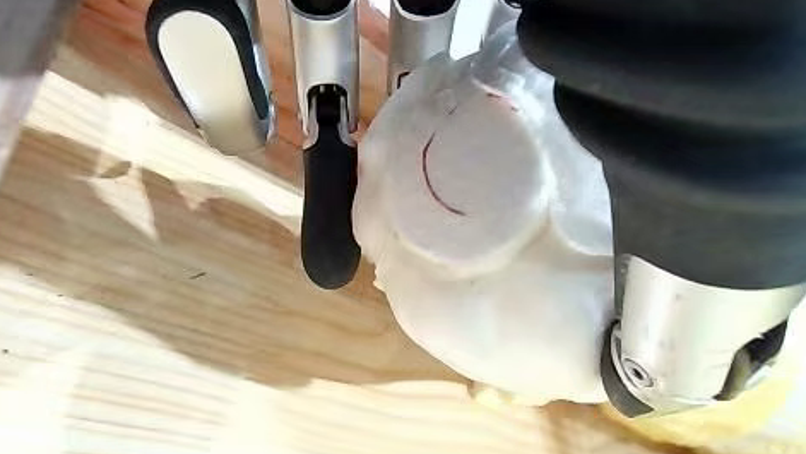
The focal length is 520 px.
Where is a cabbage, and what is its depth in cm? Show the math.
Pixel: (486, 228)
Edge pixels: (407, 80), (588, 401)
Apparent size = √((588 - 407)² + (401 - 80)²) = 369 px
Real size ≈ 8.5 cm
Depth = focal length × real size / apparent size = 520 × 8.5 / 369 = 12.0 cm
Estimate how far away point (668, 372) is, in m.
0.09
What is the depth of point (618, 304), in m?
0.10
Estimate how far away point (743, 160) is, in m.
0.06
